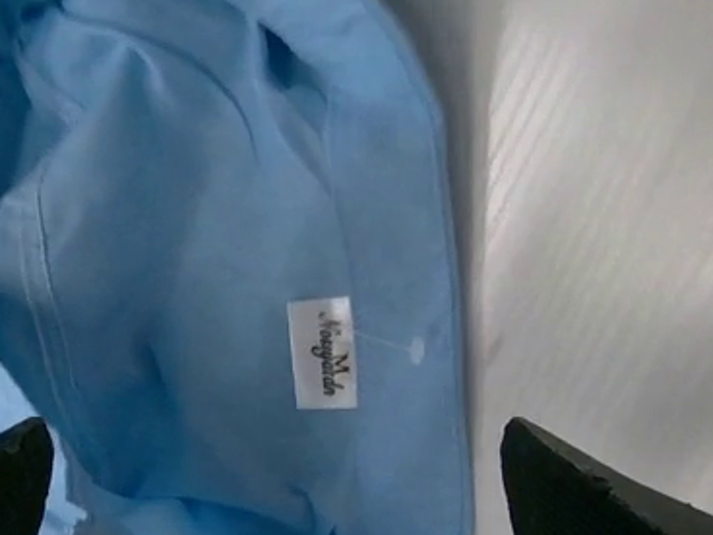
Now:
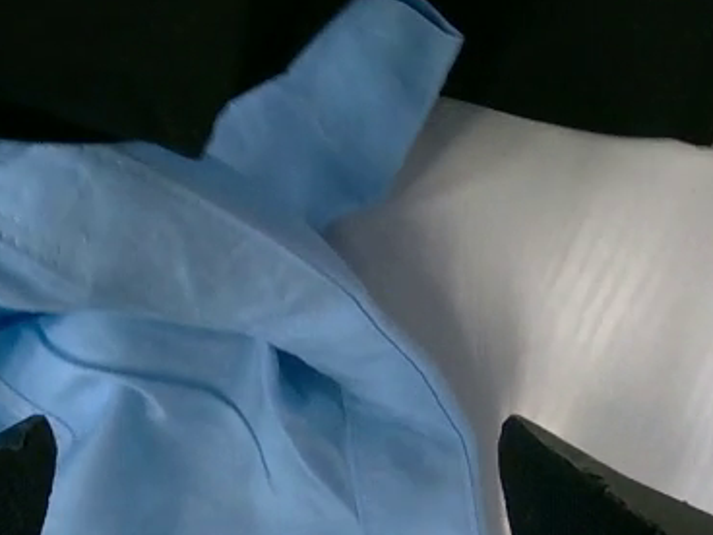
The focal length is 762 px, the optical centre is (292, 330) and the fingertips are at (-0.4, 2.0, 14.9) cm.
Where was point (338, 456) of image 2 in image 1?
[318, 142]
